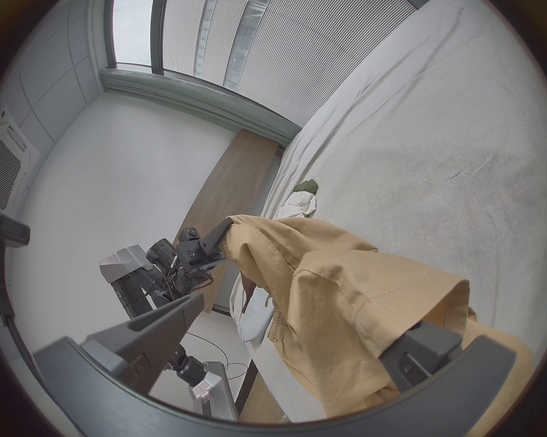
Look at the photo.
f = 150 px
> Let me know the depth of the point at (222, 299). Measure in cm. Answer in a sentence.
That's 89.4cm.
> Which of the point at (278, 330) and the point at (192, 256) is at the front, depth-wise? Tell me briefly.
Going with the point at (192, 256).
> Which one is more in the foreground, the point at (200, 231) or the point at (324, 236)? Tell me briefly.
Looks like the point at (324, 236).
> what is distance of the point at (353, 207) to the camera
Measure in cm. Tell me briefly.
Looks like 29.8cm.
